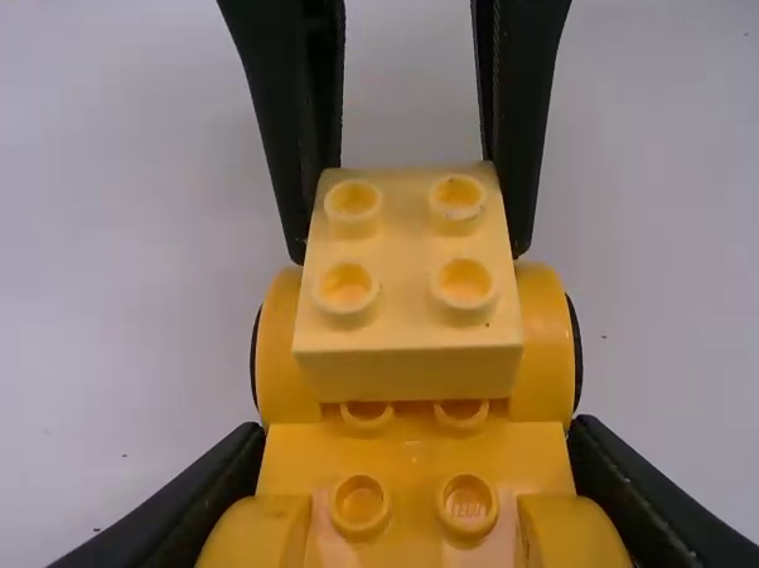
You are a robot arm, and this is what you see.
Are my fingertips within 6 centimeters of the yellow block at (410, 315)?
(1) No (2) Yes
2
